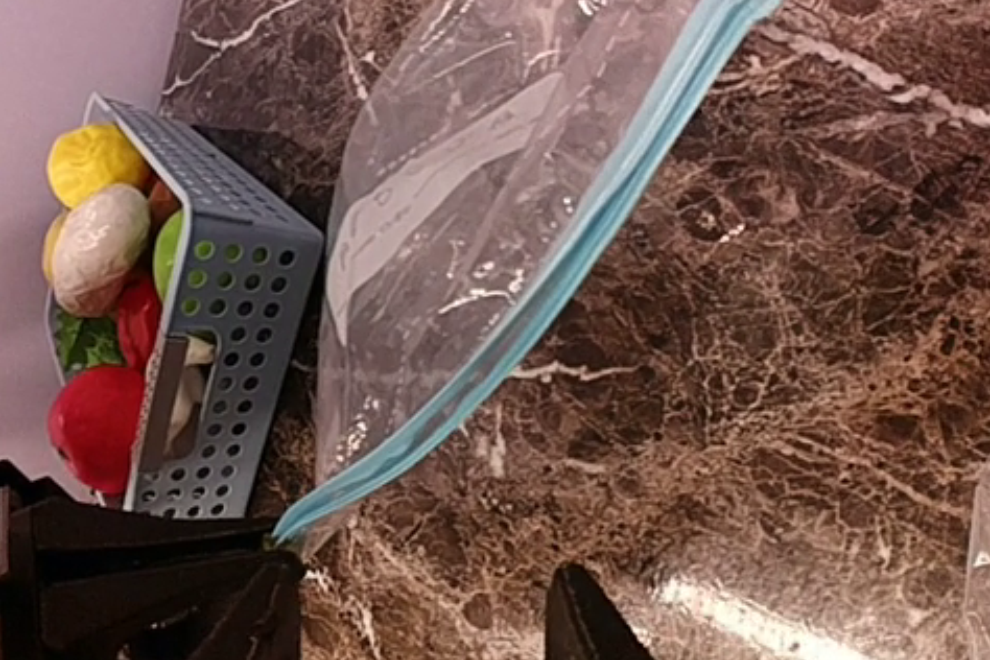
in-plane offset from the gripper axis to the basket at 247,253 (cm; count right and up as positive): [-9, -7]
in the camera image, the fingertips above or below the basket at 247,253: below
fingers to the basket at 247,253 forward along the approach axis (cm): 24
